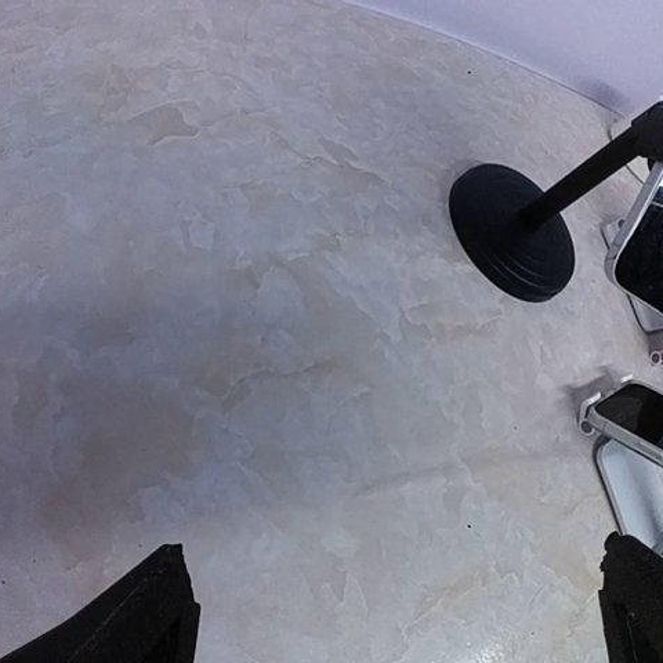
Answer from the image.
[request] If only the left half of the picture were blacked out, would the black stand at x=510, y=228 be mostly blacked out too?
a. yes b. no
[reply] b
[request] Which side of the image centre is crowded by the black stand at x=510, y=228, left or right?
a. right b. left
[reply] a
